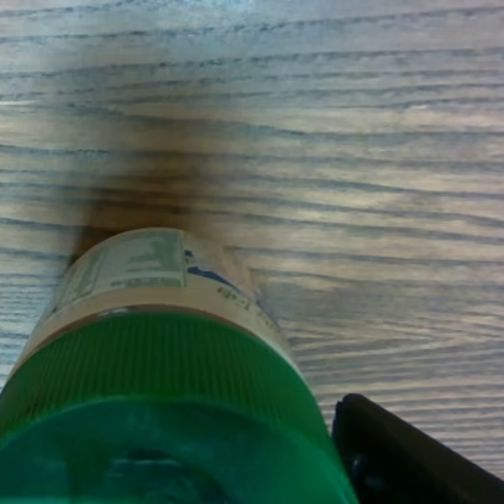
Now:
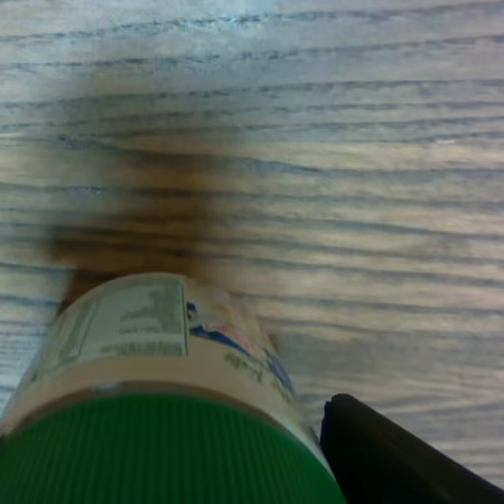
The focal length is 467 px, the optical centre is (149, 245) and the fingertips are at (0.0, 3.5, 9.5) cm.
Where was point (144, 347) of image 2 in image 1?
[148, 281]
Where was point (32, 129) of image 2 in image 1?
[43, 97]
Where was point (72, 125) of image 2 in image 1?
[80, 93]
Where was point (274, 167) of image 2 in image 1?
[264, 131]
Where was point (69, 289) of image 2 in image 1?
[78, 244]
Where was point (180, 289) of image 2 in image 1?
[179, 239]
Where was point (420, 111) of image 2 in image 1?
[396, 79]
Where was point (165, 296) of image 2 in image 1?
[166, 245]
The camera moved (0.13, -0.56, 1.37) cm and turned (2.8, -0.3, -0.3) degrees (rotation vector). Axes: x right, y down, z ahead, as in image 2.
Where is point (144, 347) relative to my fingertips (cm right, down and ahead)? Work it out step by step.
In image 1: (148, 281)
Lens distortion: small
Without the rotation = (148, 281) rotated by (-2.8, 0.3, 0.3) degrees = (150, 304)
Disparity in y = 304 - 347 = -43 px
Pixels from centre = 304 - 245 = 59 px
Depth = (focal length * move down - pixels from centre * move ahead) / disparity = (467 * (-0.56) - 59 * 1.37) / (-43) = (-261.52 - 80.83) / (-43) = -342.35 / (-43) = 8.0 cm
Right of the camera = (x - centre x) * depth / focal length = (144 - 149) * 8.0 / 467 = -0.1 cm
Down from the camera = (y - centre y) * depth / focal length = (347 - 245) * 8.0 / 467 = 1.7 cm
From the fingertips = (right, down, depth) - fingertips = (-0.1, 1.7, 8.0) - (0.0, 3.5, 9.5) = (-0.1, -1.8, -1.5) cm
Between the fingers? no
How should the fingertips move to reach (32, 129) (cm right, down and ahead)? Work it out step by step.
In image 1: (43, 97)
Lens distortion: small
Without the rotation = (43, 97) rotated by (-2.8, 0.3, 0.3) degrees = (48, 121)
Disparity in x = 48 - 32 = 16 px
Pixels from centre = 48 - 149 = -101 px
Depth = (focal length * move right - pixels from centre * move ahead) / disparity = (467 * 0.13 - (-101) * 1.37) / 16 = (60.71 - (-138.37)) / 16 = 199.08 / 16 = 12.4 cm
Right of the camera = (x - centre x) * depth / focal length = (32 - 149) * 12.4 / 467 = -3.1 cm
Down from the camera = (y - centre y) * depth / focal length = (129 - 245) * 12.4 / 467 = -3.1 cm
From the fingertips = (right, down, depth) - fingertips = (-3.1, -3.1, 12.4) - (0.0, 3.5, 9.5) = (-3.1, -6.6, 2.9) cm
Between the fingers? no
